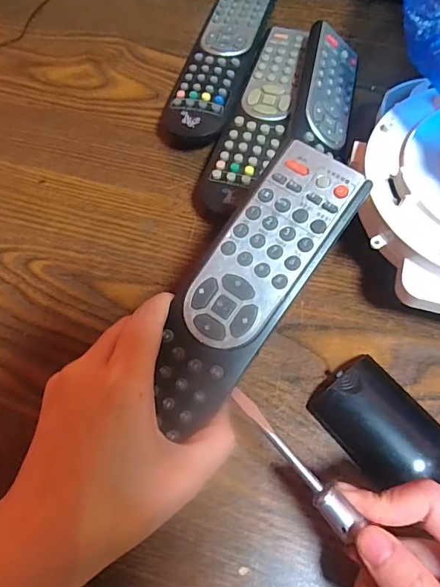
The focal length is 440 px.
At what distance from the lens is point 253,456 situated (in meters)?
0.247

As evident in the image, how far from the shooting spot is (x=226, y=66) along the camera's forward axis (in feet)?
1.121

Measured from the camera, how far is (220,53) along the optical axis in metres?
0.350

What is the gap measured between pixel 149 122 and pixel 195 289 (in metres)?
0.194

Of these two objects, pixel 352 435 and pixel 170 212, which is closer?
pixel 352 435

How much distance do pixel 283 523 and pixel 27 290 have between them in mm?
213

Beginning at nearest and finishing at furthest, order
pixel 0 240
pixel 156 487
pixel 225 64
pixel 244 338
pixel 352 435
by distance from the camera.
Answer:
pixel 156 487 < pixel 244 338 < pixel 352 435 < pixel 0 240 < pixel 225 64

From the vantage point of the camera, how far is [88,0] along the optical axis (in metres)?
0.412

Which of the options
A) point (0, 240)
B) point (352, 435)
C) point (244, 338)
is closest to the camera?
point (244, 338)

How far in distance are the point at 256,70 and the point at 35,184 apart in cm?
19.1

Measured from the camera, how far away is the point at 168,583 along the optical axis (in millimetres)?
223

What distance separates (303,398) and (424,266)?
10.0 cm

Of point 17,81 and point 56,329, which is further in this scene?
point 17,81

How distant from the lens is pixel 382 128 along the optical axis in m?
0.270

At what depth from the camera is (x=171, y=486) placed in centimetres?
18.4

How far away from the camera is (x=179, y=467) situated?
0.615 feet

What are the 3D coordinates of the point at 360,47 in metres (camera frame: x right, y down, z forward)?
(0.119, -0.208, 0.377)

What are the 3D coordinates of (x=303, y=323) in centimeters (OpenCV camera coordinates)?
(5.3, 1.9, 28.1)

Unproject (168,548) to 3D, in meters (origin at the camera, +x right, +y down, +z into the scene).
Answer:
(-0.027, 0.133, 0.230)

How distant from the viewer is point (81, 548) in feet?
0.553

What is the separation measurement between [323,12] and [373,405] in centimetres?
35.2

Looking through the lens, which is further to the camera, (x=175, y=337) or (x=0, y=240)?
(x=0, y=240)

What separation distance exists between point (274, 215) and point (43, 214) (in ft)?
0.607
